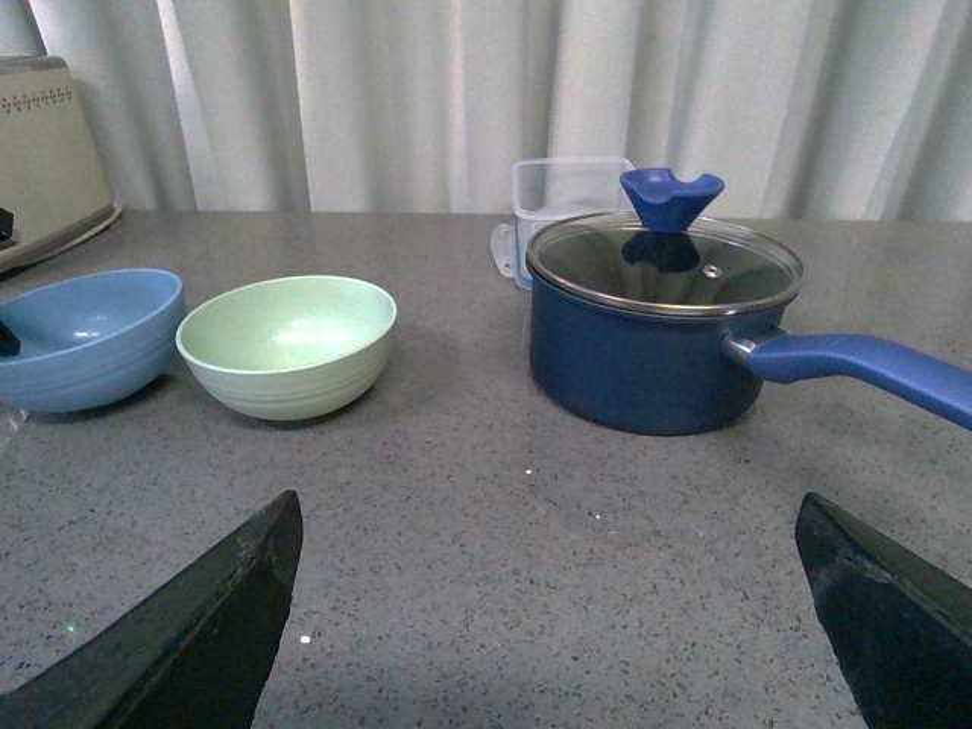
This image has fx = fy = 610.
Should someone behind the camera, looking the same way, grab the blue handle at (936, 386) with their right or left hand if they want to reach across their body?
Left

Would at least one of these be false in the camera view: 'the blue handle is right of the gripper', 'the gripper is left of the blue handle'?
No

